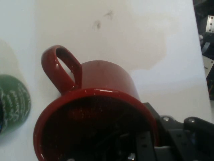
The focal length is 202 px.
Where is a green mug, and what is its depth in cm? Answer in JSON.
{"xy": [13, 101], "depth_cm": 24.2}
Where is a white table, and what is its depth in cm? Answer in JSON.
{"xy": [150, 40], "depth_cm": 27.1}
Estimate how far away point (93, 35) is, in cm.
27.7
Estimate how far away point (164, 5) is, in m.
0.27
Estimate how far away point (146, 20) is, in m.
0.27
